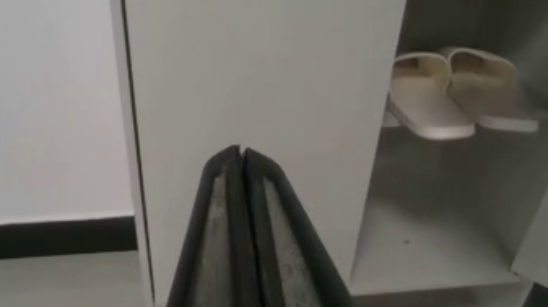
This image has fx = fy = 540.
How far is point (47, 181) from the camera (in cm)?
76.3
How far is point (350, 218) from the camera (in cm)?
52.9
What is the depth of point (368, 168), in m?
0.493
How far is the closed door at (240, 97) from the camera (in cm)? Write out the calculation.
Real span ~ 20.5 cm
Endpoints: (135, 97), (382, 97)
Apparent span = 382 - 135 = 247 px
Distance = focal length * real span / apparent span = 540 * 20.5 / 247 = 44.8 cm
